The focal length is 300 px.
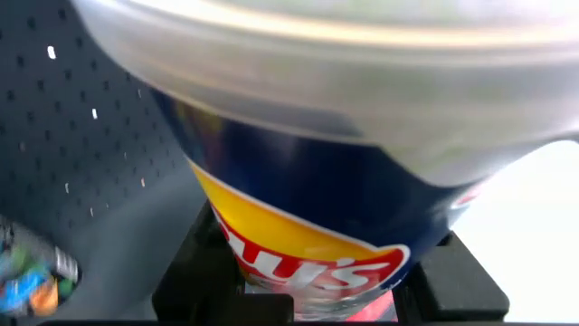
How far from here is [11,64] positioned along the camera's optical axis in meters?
0.278

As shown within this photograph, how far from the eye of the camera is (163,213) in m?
0.401

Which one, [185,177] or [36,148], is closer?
[36,148]

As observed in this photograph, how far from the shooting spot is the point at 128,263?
0.354 metres

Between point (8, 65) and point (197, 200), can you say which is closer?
point (8, 65)

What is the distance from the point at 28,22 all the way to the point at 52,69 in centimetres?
4.4

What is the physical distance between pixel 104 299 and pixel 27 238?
0.330ft

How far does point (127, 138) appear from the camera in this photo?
1.250 feet

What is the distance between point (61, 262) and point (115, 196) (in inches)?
4.20

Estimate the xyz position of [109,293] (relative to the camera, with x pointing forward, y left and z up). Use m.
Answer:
(0.331, 0.205, -0.141)

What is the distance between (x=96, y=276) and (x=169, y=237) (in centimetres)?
9.0

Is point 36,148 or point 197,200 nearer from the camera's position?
point 36,148

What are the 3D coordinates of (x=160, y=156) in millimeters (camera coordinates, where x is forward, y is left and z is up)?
(423, 188, 19)

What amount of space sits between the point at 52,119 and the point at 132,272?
0.194 m

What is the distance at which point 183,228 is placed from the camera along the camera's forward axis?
38.2cm

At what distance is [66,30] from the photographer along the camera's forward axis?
29.0 centimetres

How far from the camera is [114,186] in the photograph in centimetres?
40.0

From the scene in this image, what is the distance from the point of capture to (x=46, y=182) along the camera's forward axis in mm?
346

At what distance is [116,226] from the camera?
1.287 feet

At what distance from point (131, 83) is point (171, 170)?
14.0 cm

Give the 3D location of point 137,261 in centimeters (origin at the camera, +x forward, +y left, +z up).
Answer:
(35.5, 18.5, -11.2)
